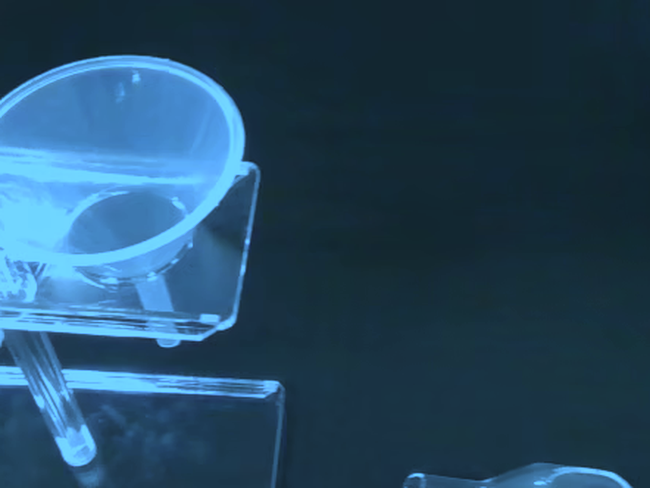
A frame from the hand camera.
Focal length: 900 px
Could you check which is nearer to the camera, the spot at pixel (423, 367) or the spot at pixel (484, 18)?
The spot at pixel (423, 367).
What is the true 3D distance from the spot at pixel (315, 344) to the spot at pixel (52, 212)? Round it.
22cm.
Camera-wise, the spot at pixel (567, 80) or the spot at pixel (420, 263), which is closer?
The spot at pixel (420, 263).
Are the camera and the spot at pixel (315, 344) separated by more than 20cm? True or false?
True.
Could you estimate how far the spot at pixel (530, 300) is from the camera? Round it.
51cm.
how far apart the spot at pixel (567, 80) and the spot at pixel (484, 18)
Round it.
9cm.
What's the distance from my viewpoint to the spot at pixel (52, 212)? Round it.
31cm.
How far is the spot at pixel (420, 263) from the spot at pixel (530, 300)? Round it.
7cm.
